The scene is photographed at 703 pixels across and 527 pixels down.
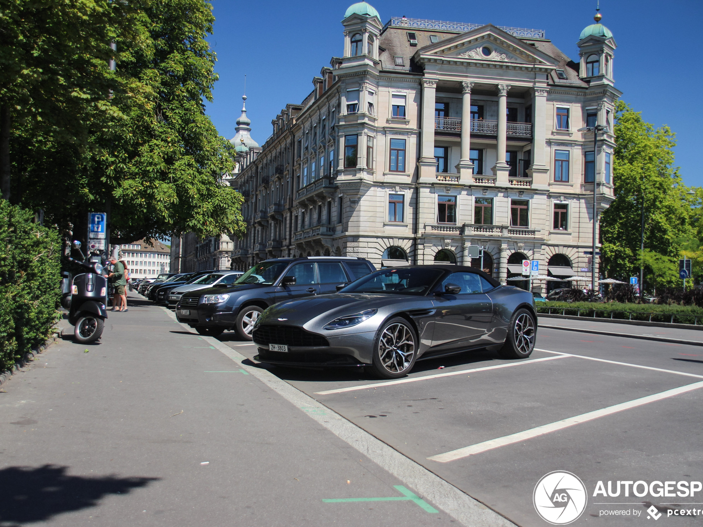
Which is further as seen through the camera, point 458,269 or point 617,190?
point 617,190

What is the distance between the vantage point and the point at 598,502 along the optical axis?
3598mm

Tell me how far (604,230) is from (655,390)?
47716 mm

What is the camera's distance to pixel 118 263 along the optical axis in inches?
812

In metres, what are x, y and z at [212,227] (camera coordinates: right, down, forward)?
(-6.47, -1.66, 27.65)

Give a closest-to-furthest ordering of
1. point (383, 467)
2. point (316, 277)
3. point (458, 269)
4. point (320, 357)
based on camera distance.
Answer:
point (383, 467), point (320, 357), point (458, 269), point (316, 277)

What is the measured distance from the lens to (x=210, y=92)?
1098 inches

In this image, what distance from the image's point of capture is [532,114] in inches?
1784

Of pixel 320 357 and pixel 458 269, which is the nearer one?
pixel 320 357

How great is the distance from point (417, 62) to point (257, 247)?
107 feet

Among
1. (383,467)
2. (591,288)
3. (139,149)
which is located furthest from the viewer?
(591,288)

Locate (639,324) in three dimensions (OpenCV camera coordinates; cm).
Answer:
(1082, 229, 2274)

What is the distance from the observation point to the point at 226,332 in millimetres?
14524

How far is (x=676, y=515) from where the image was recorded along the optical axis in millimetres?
3413

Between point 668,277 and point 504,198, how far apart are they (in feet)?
49.5

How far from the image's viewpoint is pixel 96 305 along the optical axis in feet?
33.7

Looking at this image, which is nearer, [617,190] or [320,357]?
[320,357]

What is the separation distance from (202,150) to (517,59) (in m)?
27.9

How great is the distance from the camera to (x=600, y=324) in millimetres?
22419

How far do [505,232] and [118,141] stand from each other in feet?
94.0

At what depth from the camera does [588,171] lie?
151ft

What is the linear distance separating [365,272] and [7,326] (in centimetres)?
778

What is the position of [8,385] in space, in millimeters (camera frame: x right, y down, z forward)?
(-3685, 1314, 6338)
